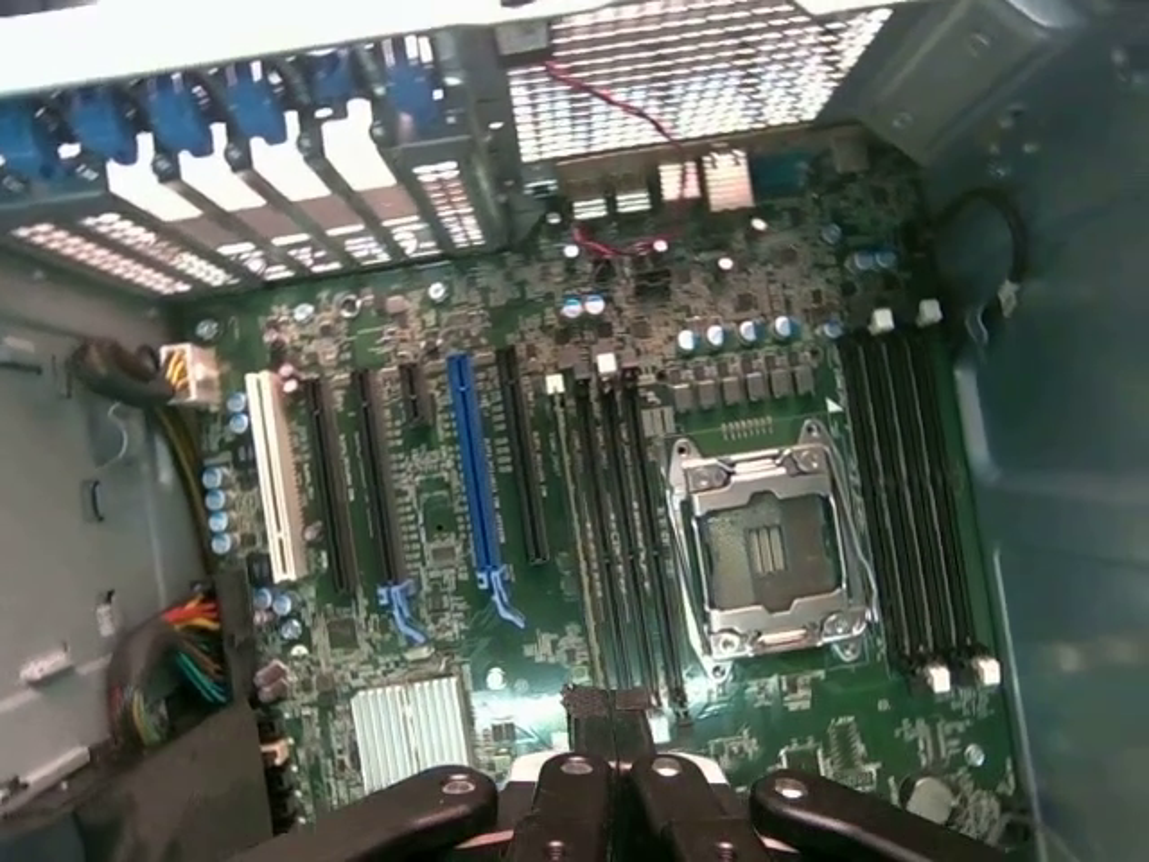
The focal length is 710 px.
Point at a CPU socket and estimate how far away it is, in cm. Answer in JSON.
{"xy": [767, 537], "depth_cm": 29.6}
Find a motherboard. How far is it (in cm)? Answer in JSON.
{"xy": [640, 449], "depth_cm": 29.5}
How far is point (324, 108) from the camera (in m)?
0.193
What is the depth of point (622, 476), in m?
0.295
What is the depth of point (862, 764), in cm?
29.7
